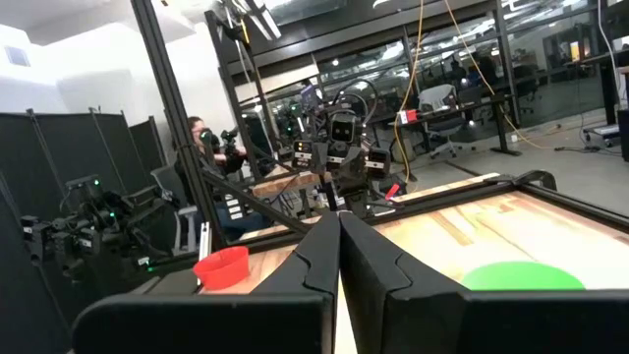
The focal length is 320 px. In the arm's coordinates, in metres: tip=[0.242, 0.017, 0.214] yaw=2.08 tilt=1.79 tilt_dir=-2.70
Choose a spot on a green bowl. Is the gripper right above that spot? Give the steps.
Green bowl: at (509, 270)
Where the gripper would land: below the image
Offset right in the image ≈ 0.180 m
Offset up in the image ≈ 0.261 m
Image right, in the arm's axes = (cos(yaw), sin(yaw)) = (cos(2.08), sin(2.08)) = (-0.487, 0.873)
Image up, in the arm's axes = (-sin(yaw), cos(yaw)) = (-0.873, -0.487)
Move = offset right × image right + offset up × image up = 0.180 × (-0.487, 0.873) + 0.261 × (-0.873, -0.487) = (-0.316, 0.030) m
New position = tip + move = (0.242, 0.017) + (-0.316, 0.030) = (-0.074, 0.047) m
Distance to move = √((-0.316)² + 0.030²) = 0.317 m
Lined up (within 0.02 m)? 0.317 ≥ 0.02, so no
